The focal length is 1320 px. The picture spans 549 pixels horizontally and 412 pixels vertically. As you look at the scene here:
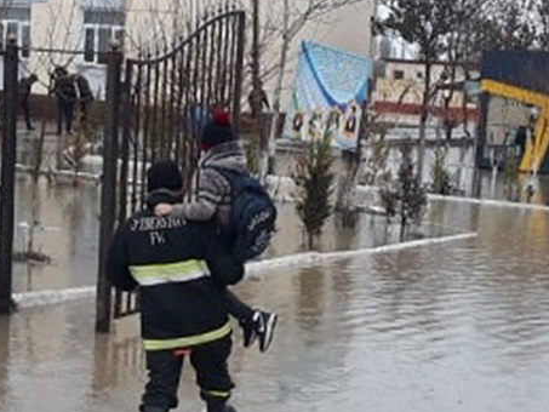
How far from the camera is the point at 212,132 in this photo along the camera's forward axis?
21.5 feet

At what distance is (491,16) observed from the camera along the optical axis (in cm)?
4421

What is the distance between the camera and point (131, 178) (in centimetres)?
949

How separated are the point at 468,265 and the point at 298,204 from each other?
80.3 inches

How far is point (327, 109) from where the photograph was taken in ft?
92.9

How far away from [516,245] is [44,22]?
23.9 m

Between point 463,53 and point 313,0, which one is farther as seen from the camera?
point 463,53

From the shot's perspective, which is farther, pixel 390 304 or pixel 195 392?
pixel 390 304

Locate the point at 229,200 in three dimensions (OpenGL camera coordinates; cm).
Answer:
(-21, 3, -628)

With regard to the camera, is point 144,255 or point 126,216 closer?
point 144,255

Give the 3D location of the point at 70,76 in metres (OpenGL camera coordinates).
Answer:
(-3.27, 2.08, -21.18)

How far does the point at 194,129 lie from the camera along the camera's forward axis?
31.6ft

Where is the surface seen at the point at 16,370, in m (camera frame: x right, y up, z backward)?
(-1.55, -0.99, -7.83)

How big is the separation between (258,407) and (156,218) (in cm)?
163

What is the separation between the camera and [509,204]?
68.7ft

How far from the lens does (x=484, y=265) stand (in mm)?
13621

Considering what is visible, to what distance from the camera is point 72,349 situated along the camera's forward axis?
333 inches

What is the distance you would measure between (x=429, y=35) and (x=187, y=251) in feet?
122

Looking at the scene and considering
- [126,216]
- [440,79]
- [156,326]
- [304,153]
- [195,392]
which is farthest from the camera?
[440,79]

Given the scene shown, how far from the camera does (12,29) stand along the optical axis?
35.1m

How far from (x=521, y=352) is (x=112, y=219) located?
2.95m

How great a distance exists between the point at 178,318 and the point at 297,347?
295 cm

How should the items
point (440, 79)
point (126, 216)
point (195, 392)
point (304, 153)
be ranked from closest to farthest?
point (195, 392) < point (126, 216) < point (304, 153) < point (440, 79)
